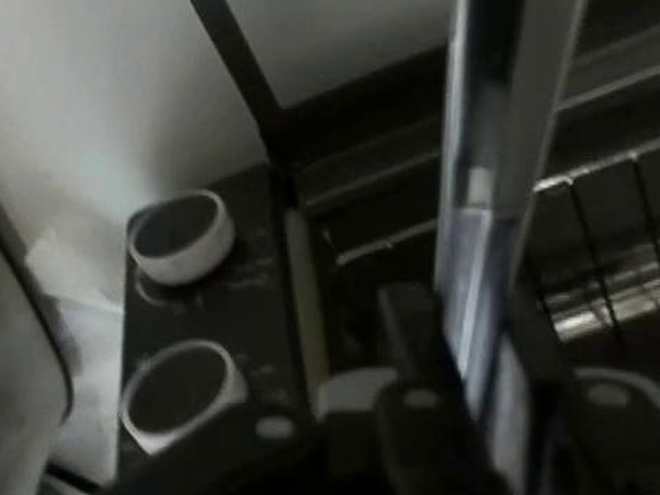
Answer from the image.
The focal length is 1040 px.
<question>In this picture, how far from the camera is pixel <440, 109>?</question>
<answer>It's 43.9 cm away.</answer>
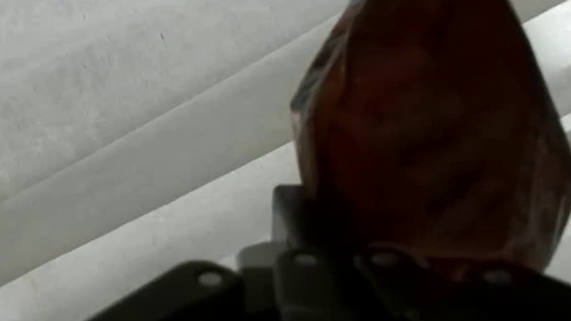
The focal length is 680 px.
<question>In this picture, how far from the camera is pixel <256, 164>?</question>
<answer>It's 55.4 cm away.</answer>
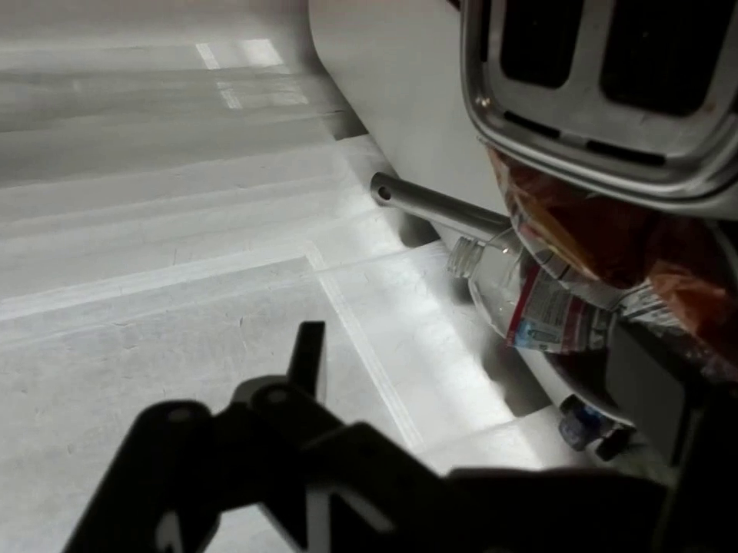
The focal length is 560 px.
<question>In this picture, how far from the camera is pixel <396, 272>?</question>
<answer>It's 56.8 cm away.</answer>
